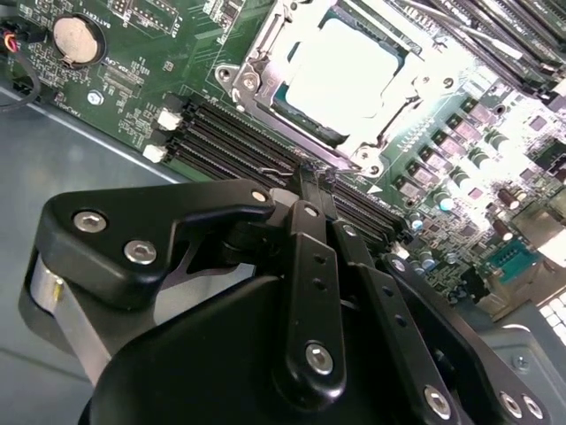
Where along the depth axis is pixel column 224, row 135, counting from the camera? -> 0.185 meters
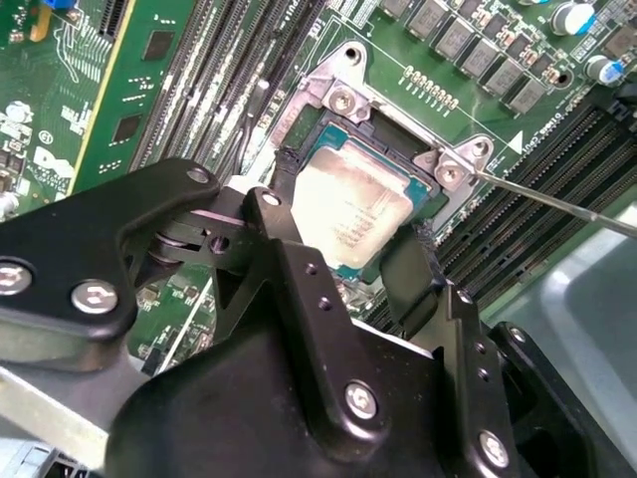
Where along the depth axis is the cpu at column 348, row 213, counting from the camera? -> 0.150 meters
